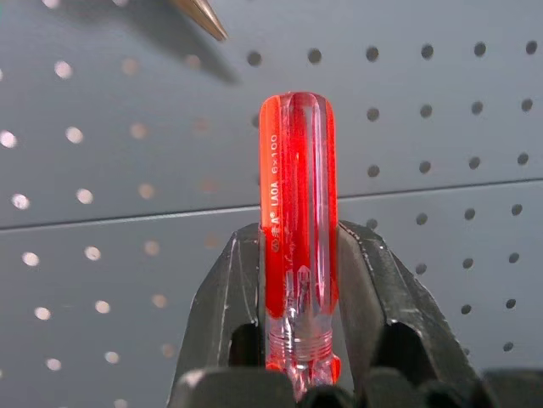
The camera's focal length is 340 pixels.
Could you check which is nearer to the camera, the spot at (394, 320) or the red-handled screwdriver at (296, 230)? the spot at (394, 320)
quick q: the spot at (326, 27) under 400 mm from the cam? yep
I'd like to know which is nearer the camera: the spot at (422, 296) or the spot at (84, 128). the spot at (422, 296)
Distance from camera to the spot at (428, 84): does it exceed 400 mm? nope
